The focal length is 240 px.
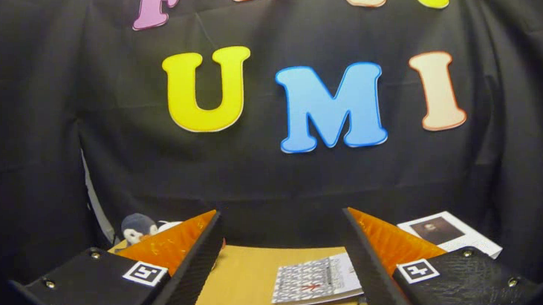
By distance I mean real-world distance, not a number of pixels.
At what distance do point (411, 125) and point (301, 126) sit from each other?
0.380m

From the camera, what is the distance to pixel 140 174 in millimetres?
905

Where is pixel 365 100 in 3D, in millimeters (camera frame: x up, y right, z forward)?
(187, 305, 735)

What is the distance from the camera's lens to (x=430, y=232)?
483mm

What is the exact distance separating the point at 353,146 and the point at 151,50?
0.882m

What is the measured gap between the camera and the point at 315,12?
72.7 cm

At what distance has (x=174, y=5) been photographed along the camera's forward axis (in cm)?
79.3

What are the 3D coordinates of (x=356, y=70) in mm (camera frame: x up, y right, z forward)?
(303, 284, 728)

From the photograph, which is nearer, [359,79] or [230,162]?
[359,79]

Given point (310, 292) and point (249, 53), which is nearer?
point (310, 292)

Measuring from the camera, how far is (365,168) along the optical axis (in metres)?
0.769

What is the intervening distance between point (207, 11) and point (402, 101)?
83.0 centimetres

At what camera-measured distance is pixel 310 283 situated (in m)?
0.493

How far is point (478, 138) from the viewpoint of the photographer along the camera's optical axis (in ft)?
2.187

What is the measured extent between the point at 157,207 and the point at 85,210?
1.377ft

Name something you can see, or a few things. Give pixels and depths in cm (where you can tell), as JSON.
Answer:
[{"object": "wooden table", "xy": [246, 300]}, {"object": "patterned booklet", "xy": [316, 280], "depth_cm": 49.6}, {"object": "small plush toy", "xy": [138, 226], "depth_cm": 55.6}]

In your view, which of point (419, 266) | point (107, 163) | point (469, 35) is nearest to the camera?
point (419, 266)

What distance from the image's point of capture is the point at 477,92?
64.6 cm
